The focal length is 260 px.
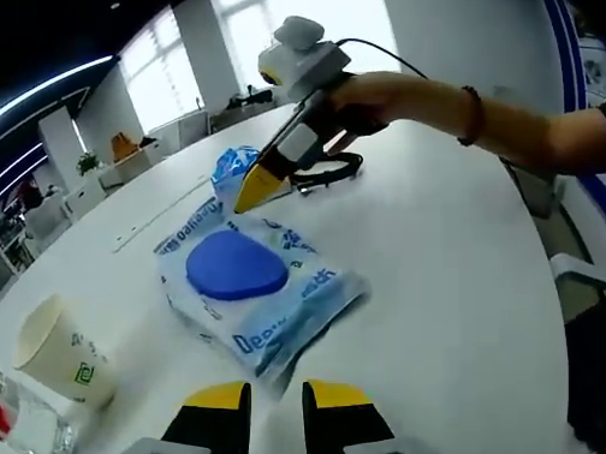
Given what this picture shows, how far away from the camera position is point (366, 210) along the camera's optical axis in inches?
11.18

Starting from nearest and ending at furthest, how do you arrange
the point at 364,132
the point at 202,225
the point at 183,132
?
the point at 364,132, the point at 202,225, the point at 183,132

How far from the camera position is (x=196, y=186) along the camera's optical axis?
1.625 ft

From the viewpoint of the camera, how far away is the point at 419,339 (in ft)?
0.469

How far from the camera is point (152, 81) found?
3.256 m

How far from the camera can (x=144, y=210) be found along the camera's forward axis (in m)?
0.467

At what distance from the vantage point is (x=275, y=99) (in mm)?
2582

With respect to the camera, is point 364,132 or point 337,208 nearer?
point 364,132

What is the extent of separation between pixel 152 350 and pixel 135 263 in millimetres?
171

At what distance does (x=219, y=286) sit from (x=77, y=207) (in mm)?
3344

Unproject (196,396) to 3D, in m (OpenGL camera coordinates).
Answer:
(-0.039, -0.062, -0.073)

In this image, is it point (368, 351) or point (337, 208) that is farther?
point (337, 208)

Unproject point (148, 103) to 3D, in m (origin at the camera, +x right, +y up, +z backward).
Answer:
(-2.646, 2.332, -3.572)

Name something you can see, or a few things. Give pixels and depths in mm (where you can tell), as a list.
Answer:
- blue plastic bag (233,165): 340 mm
- white table (456,296): 164 mm
- flat wipes packet (261,282): 196 mm
- paper cup (65,353)

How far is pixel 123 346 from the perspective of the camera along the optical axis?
6.89 inches

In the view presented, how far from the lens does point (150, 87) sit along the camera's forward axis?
3346 mm

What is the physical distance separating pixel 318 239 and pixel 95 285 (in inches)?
12.72

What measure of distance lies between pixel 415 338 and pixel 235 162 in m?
0.307
